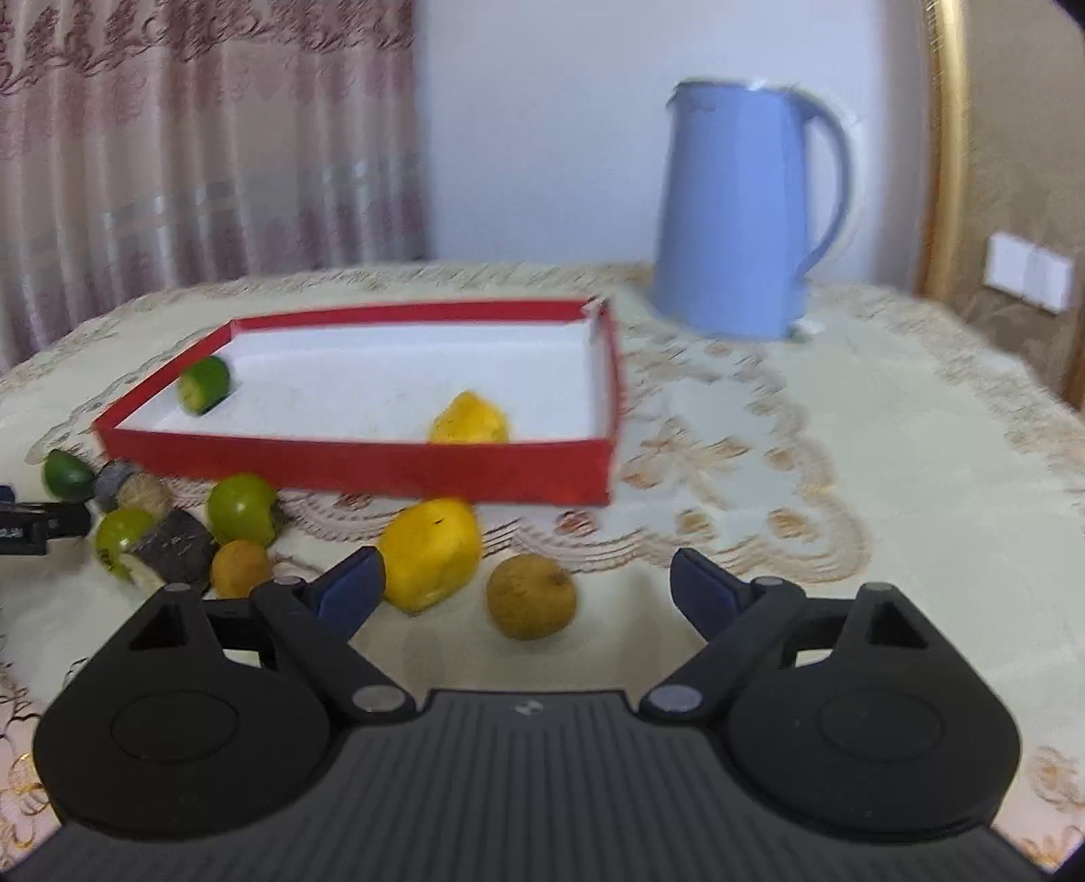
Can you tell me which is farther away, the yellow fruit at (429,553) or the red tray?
red tray

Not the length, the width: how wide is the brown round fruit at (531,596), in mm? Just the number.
30

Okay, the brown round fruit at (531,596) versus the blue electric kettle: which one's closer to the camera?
brown round fruit

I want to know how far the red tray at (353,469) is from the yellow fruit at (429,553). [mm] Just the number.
69

